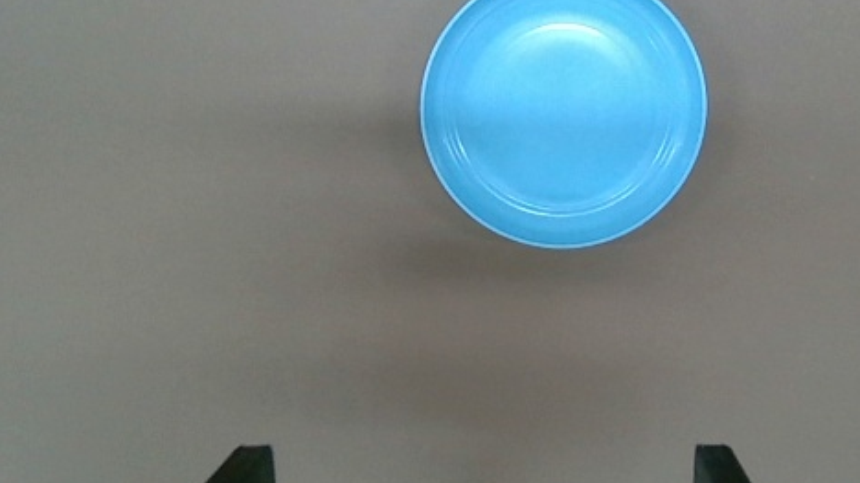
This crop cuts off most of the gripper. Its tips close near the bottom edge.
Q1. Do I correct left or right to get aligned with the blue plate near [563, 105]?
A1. Right for the blue plate near [563, 105].

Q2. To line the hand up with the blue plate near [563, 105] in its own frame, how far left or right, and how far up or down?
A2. Shift 0.032 m right and 0.093 m up.

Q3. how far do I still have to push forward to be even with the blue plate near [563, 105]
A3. Looks like 0.355 m.

